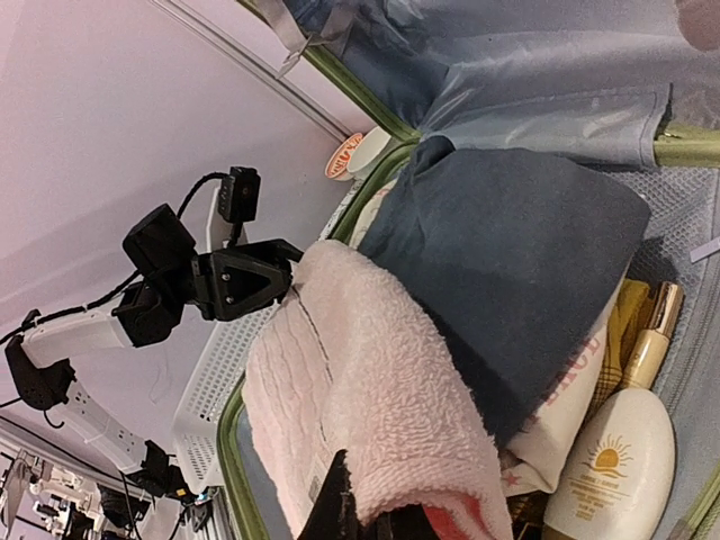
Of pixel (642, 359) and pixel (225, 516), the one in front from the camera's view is pixel (642, 359).
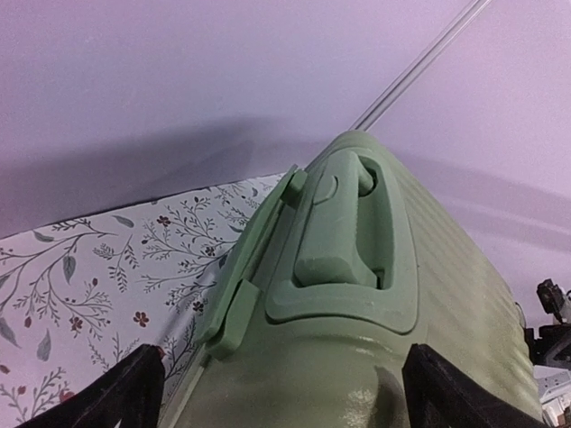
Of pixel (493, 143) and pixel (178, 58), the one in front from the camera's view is pixel (178, 58).
